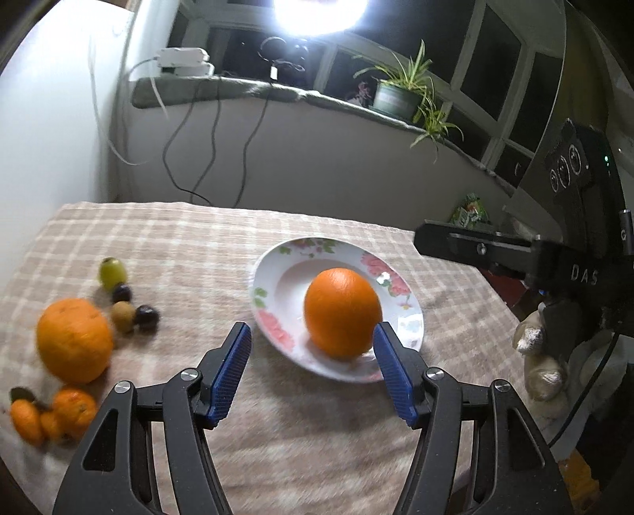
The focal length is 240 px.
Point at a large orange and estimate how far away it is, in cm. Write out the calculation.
Location: (342, 306)
Edges: (325, 353), (357, 273)
Size in the image = sqrt((357 - 325)^2 + (353 - 273)^2) = 86 px
True size: about 7.0 cm
Distance = focal length * true size / size in the image = 240 * 7.0 / 86 = 19.5 cm
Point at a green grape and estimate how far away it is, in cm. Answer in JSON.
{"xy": [113, 272], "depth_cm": 18.1}
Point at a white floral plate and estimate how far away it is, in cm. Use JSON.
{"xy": [282, 276], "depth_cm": 25.0}
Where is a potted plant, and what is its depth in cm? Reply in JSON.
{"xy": [406, 90], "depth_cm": 54.5}
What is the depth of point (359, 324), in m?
0.179
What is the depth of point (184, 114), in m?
0.429
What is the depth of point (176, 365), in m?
0.163
